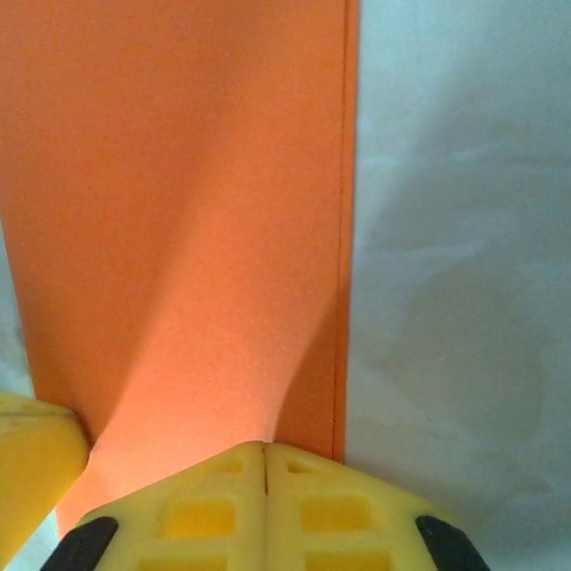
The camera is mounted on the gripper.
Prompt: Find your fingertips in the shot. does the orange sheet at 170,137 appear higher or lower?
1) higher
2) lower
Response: 1)

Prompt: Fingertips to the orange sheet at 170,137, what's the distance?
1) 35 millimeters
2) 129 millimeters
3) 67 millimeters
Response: 3)

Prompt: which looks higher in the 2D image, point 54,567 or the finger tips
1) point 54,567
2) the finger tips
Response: 2)

